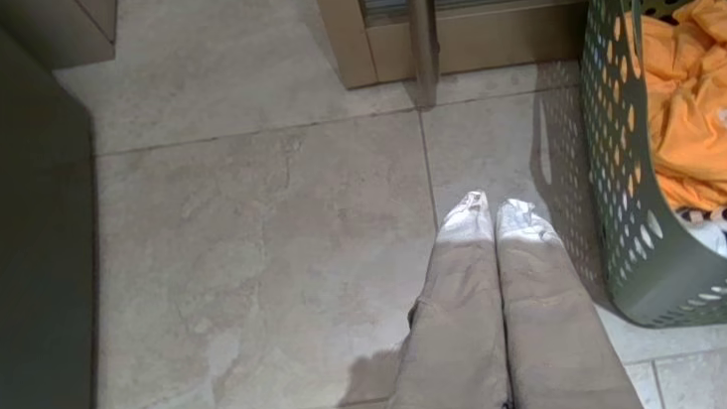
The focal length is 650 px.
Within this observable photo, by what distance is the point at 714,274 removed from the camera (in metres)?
0.416

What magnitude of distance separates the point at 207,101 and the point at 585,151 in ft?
1.588

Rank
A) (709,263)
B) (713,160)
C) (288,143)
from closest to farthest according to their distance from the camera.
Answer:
(709,263) → (713,160) → (288,143)

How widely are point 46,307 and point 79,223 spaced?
0.379 feet

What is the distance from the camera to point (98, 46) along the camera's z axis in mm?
901

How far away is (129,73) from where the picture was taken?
3.015 ft

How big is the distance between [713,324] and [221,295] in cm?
53.6

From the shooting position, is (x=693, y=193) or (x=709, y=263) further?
(x=693, y=193)

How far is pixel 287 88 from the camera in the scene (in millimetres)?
857

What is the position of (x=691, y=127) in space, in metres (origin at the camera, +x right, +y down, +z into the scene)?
(0.322, -0.076, 0.610)

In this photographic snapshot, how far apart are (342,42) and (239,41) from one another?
0.743 feet

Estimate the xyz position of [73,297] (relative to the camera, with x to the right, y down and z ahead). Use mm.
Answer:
(-313, 103, 732)

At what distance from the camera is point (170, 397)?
712 mm

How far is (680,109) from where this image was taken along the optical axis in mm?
614

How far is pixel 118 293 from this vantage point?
2.572 ft

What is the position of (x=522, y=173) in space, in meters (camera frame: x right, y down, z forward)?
(0.184, -0.035, 0.735)

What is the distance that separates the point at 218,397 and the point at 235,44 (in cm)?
46.9

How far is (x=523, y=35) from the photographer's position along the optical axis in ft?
2.458

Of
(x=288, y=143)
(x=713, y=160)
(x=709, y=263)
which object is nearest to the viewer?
(x=709, y=263)

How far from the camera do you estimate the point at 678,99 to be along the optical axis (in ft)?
2.020

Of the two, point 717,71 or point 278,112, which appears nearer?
point 717,71

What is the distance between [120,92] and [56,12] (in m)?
0.117
